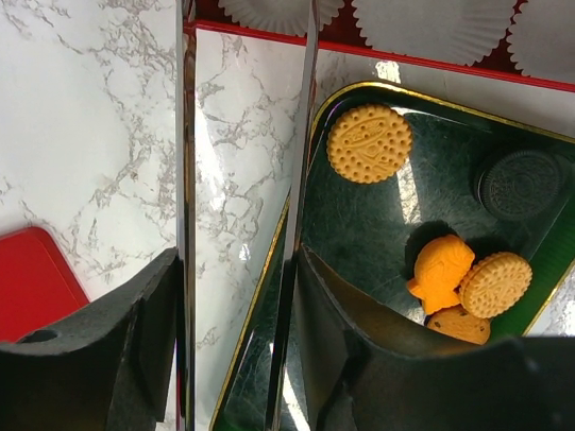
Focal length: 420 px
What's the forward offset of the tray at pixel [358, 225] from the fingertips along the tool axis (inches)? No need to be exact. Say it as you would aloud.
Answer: three inches
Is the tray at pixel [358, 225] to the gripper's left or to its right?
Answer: right
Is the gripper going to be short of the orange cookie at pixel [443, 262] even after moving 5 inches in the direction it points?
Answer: no
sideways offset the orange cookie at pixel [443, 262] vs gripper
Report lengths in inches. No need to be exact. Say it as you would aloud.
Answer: right five inches
